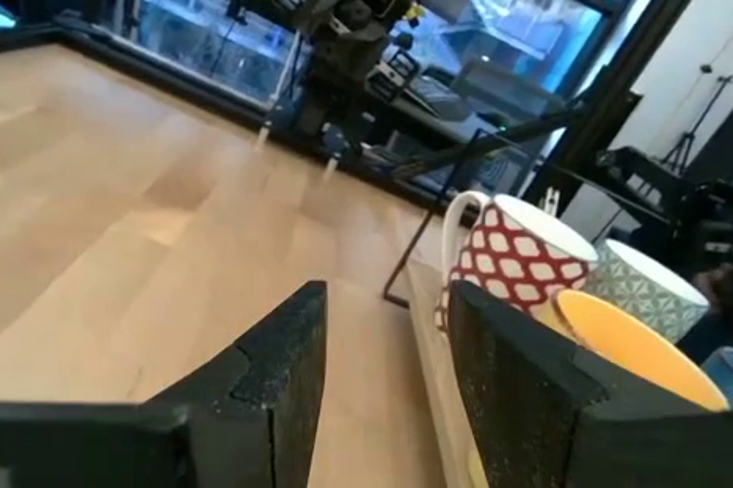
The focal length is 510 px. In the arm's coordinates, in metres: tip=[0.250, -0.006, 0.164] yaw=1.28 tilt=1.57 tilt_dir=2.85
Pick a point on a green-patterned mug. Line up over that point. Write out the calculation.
Green-patterned mug: at (649, 292)
Where the gripper would land: below the picture
Error right in the picture ≈ 0.225 m
Error up in the picture ≈ 0.203 m
Picture right, in the arm's axes = (cos(yaw), sin(yaw)) = (cos(1.28), sin(1.28)) = (0.287, 0.958)
Picture up, in the arm's axes = (-sin(yaw), cos(yaw)) = (-0.958, 0.287)
Move = error right * picture right + error up * picture up = 0.225 * (0.287, 0.958) + 0.203 * (-0.958, 0.287) = (-0.130, 0.274) m
Goal = tip + move = (0.250, -0.006) + (-0.130, 0.274) = (0.120, 0.268) m
Distance to move = sqrt((-0.130)^2 + 0.274^2) = 0.303 m
Lined up already (within 0.02 m)? 0.303 >= 0.02, so no
